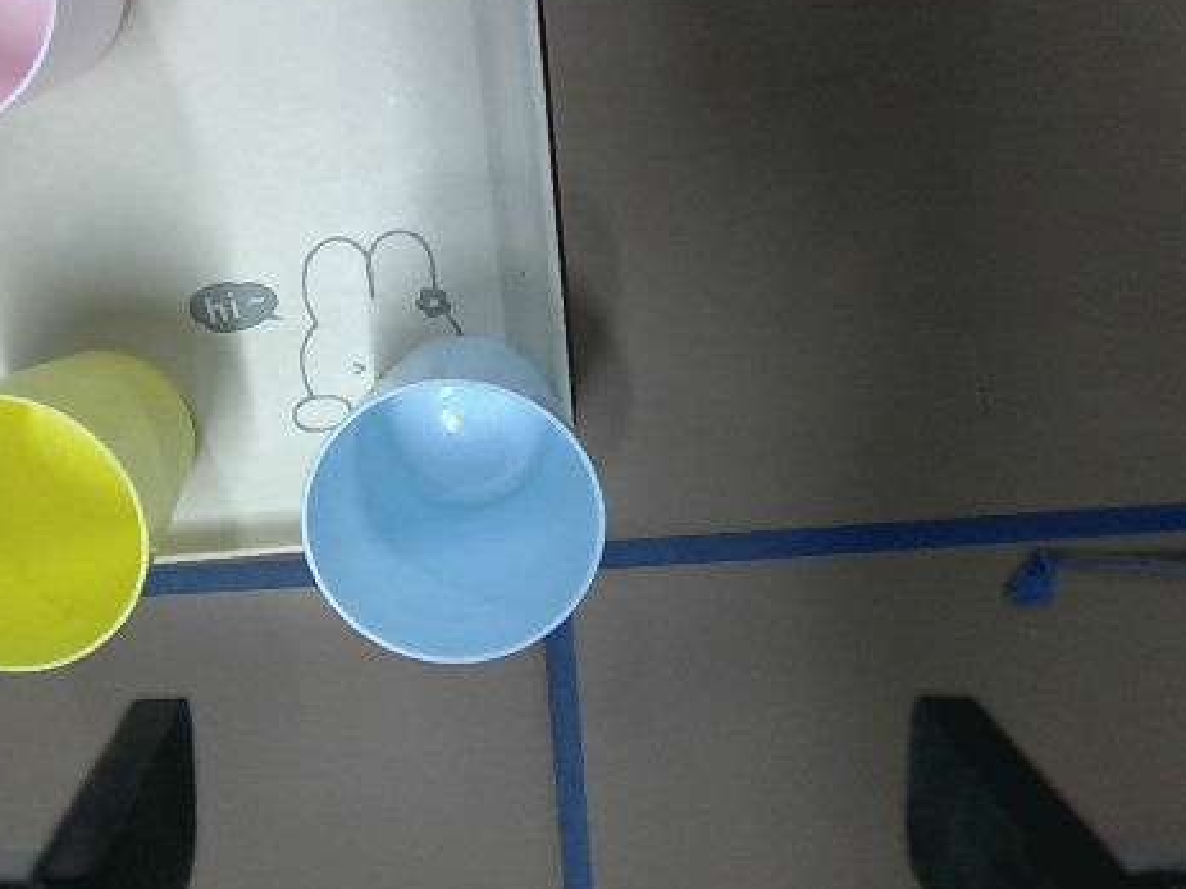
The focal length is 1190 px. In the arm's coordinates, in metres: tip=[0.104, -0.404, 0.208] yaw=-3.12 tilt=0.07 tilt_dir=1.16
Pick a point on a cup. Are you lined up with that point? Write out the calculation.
Cup: at (454, 511)
Going straight down, the gripper lands at: (538, 398)
Error right in the image ≈ -0.027 m
Error up in the image ≈ -0.047 m
Image right, in the arm's axes = (cos(yaw), sin(yaw)) = (cos(-3.12), sin(-3.12)) = (-1.000, -0.022)
Image up, in the arm's axes = (-sin(yaw), cos(yaw)) = (0.022, -1.000)
Move = error right × image right + error up × image up = -0.027 × (-1.000, -0.022) + (-0.047) × (0.022, -1.000) = (0.026, 0.048) m
New position = tip + move = (0.104, -0.404) + (0.026, 0.048) = (0.130, -0.356) m
Length of the move = √(0.026² + 0.048²) = 0.055 m
Lined up (within 0.02 m)? 0.055 ≥ 0.02, so no
